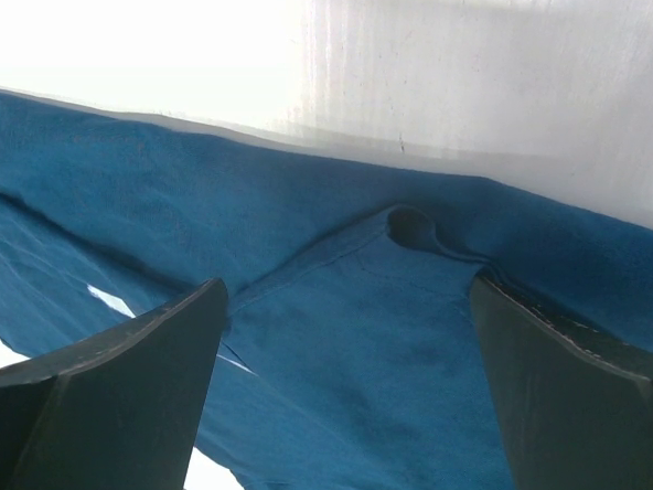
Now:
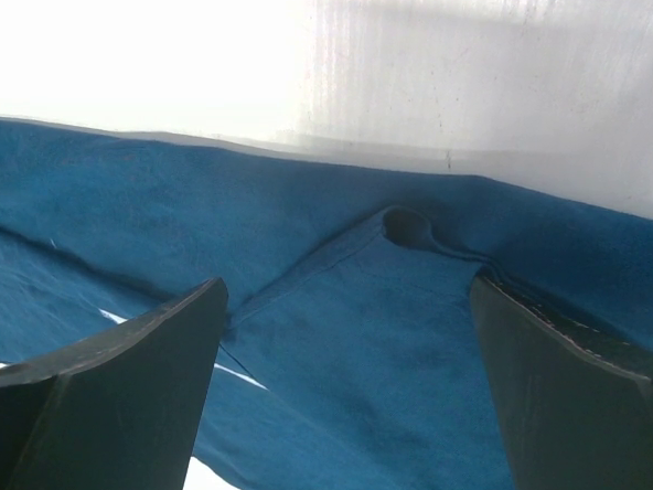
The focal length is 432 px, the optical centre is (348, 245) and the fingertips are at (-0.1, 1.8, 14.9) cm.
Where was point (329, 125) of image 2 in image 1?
[322, 116]
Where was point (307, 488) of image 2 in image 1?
[295, 471]
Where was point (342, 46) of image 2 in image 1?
[335, 36]
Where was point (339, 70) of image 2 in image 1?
[332, 61]
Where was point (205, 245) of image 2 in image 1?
[200, 233]
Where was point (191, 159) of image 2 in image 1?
[188, 146]
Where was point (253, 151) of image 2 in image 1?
[252, 141]
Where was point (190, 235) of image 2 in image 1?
[184, 222]
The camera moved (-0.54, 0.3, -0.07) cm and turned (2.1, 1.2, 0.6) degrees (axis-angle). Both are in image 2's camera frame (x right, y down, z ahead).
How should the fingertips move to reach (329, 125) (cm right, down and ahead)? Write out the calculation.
In image 1: (322, 116)
Lens distortion: small
Corrected for the turn = (322, 116) rotated by (-2.1, -1.2, -0.6) degrees = (312, 133)
Parallax in x = 312 − 329 = -17 px
Pixels from centre = 312 − 348 = -36 px
Depth = (focal length × move right − pixels from centre × move ahead) / parallax = (432 × (-0.54) − (-36) × (-0.07)) / (-17) = (-233.28 − 2.52) / (-17) = -235.8 / (-17) = 13.9 cm
Right of the camera = (x − centre x) × depth / focal length = (329 − 348) × 13.9 / 432 = -0.6 cm
Down from the camera = (y − centre y) × depth / focal length = (125 − 245) × 13.9 / 432 = -3.9 cm
From the fingertips = (right, down, depth) − fingertips = (-0.6, -3.9, 13.9) − (-0.1, 1.8, 14.9) = (-0.5, -5.7, -1.0) cm
If I closed now, would that point be between the fingertips? no
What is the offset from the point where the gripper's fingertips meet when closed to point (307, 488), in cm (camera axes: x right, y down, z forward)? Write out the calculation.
In image 1: (295, 471)
Lens distortion: too large to triangulate
Depth by eye ≈ 27.5 cm
Right of the camera ≈ -2.7 cm
Down from the camera ≈ 15.6 cm
From the fingertips = (right, down, depth) − fingertips = (-2.7, 15.6, 27.5) − (-0.1, 1.8, 14.9) = (-2.6, 13.8, 12.6) cm
If I closed now, would that point be between the fingertips? no
